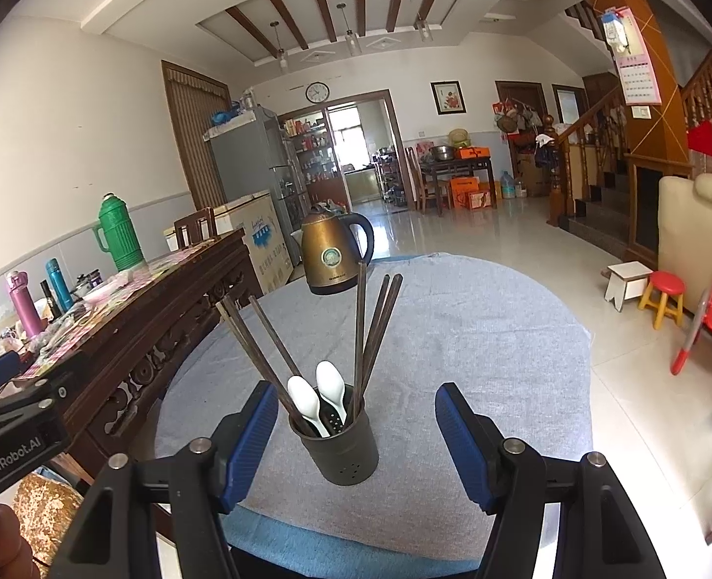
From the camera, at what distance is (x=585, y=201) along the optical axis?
236.2cm

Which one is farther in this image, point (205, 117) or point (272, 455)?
point (205, 117)

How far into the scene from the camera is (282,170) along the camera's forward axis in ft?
10.431

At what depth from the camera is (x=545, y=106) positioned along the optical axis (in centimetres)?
380.4

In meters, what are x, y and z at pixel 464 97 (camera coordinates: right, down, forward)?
(1.733, -3.120, 3.923)

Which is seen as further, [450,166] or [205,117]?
[450,166]

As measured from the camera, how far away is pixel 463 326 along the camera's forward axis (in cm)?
53.5

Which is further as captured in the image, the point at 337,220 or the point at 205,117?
the point at 205,117

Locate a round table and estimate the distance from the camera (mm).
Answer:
[471,333], 510 mm

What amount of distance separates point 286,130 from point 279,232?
249.9cm

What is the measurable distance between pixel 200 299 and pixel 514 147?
512.2 cm

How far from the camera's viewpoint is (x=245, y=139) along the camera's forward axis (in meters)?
2.713

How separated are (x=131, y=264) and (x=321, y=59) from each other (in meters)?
4.301

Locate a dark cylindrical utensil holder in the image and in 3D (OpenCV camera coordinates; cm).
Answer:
[341, 450], at (-1.5, 15.8, 26.7)

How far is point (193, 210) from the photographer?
93.50 inches

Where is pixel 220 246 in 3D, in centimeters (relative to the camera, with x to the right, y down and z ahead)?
(-45.8, -15.0, 94.4)

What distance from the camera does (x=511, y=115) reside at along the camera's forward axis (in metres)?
3.938

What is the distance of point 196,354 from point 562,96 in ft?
20.708

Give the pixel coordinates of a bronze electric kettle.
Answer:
[333,253]

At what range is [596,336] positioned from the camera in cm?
114.2
